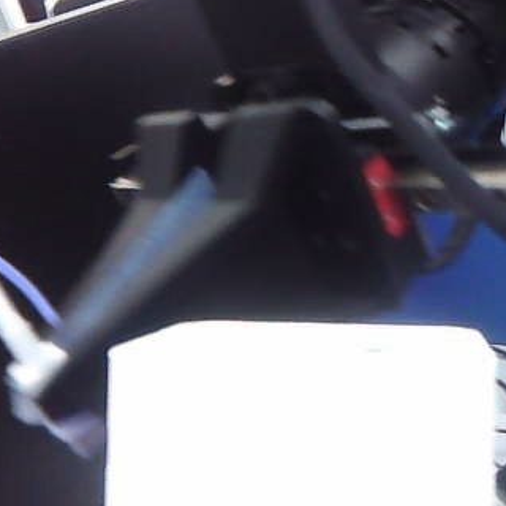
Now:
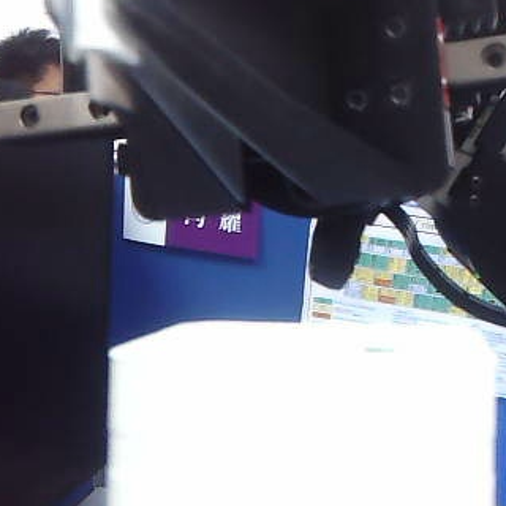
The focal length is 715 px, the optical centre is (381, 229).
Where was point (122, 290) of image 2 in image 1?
hidden
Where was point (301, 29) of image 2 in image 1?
moved
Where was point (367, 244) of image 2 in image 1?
out of view
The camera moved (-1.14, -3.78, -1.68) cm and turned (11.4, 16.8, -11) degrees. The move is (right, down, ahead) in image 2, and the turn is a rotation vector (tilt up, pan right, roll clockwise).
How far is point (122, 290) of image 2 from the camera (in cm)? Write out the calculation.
Same point in image 1: hidden, so can't triangulate
Depth by eye ≈ 90.0 cm
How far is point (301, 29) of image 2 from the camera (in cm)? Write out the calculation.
Same point in image 1: it moved, so can't triangulate
Depth by eye ≈ 15.0 cm
